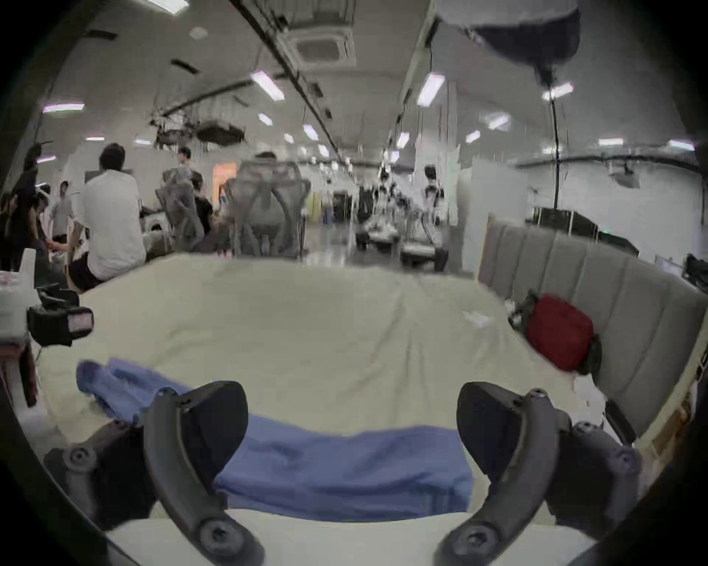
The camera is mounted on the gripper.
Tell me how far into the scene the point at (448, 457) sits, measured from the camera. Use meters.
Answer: Approx. 0.215 meters
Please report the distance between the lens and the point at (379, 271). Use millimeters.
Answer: Approx. 1068 millimeters
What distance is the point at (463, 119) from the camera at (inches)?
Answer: Approx. 189.1 inches
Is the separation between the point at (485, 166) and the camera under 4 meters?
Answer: Yes
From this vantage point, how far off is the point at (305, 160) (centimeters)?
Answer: Approx. 658.3 centimeters
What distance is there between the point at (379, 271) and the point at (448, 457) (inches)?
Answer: Approx. 35.8 inches
